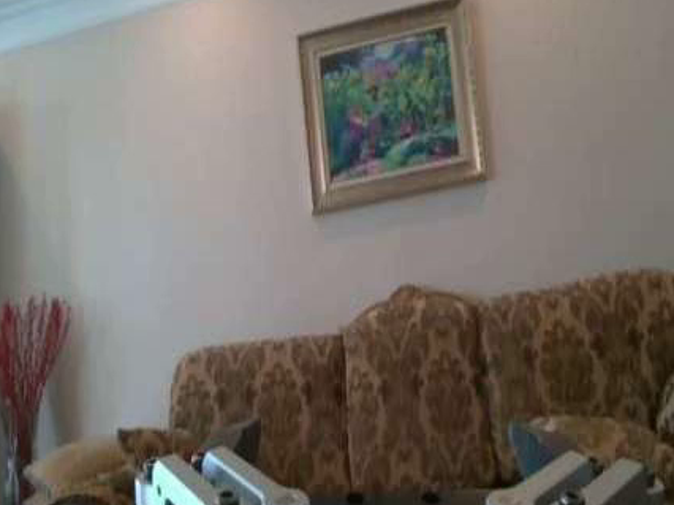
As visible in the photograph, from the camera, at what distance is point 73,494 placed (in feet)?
5.043

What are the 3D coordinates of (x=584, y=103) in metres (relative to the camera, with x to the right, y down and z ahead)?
(1.082, -0.486, 2.204)

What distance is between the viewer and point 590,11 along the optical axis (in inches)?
87.89

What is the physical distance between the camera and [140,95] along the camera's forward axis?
8.575 feet

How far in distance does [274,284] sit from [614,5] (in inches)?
69.87

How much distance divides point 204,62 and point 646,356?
2.149m

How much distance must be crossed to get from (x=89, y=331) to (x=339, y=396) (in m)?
1.343

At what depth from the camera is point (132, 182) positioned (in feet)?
8.463

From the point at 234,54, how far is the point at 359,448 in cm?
153.3

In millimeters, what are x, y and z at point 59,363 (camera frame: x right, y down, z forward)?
(-1363, 410, 2561)

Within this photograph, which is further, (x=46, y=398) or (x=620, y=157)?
(x=46, y=398)

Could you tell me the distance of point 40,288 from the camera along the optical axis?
2621 millimetres

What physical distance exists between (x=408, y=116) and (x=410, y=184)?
0.236 metres

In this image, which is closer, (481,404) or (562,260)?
(481,404)

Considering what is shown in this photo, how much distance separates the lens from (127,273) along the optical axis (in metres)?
2.539

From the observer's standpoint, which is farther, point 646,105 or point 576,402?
point 646,105

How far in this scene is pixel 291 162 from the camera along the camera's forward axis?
7.987ft

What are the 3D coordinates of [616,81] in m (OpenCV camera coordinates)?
(1.213, -0.555, 2.185)

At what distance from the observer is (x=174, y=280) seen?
8.169ft

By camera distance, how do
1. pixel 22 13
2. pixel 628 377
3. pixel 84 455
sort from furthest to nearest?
pixel 22 13, pixel 84 455, pixel 628 377

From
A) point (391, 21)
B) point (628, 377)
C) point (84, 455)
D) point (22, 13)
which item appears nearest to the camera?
point (628, 377)

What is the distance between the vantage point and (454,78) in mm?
2313

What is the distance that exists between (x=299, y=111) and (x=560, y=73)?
1183 mm
